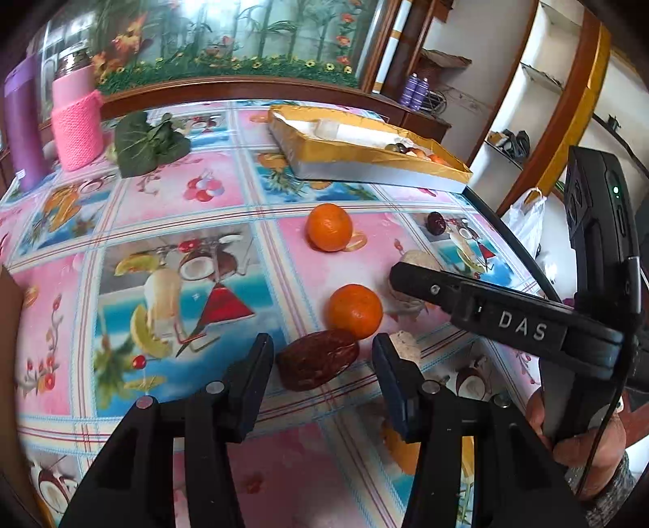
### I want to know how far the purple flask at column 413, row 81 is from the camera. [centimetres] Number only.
102.6

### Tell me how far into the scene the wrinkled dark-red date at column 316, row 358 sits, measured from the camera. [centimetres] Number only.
11.2

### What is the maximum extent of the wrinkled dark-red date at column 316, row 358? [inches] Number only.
1.6

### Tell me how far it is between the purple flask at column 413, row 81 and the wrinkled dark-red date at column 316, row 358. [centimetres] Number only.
152.9

